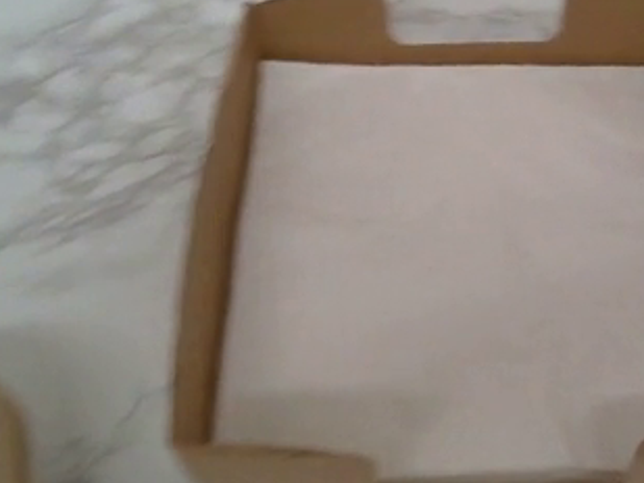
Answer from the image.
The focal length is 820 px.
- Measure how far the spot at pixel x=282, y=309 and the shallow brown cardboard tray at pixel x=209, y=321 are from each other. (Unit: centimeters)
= 2.9
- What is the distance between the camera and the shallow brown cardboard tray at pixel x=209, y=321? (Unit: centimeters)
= 30.6
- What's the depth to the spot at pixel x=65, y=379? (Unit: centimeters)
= 33.6
